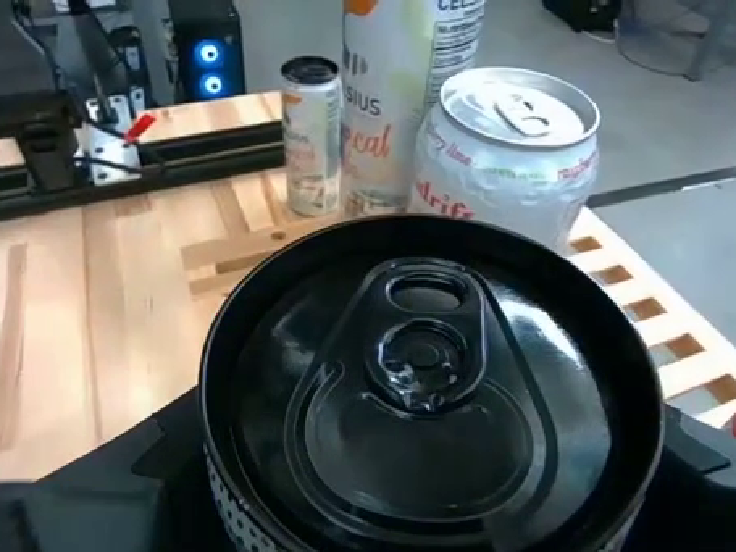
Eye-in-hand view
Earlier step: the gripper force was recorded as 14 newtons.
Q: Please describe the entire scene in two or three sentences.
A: A can with a glossy black lid and pull tab fills the foreground, with dark gripper parts visible on either side of it. Behind it, several light-coloured drink cans stand on a pale wooden surface. Black mechanical equipment and a dark device with two glowing blue rings appear at the upper left, and a grey floor is visible beyond.
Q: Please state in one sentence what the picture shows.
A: The picture shows a close view of a black-topped can in front of other drink cans on a wooden surface.
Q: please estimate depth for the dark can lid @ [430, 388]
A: 7.3 centimeters
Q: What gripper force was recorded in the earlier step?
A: The recorded gripper force was 14 newtons.
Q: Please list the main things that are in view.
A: Drink cans, wooden surface, black equipment, blue lights, grey floor
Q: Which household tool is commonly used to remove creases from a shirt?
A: A clothes iron
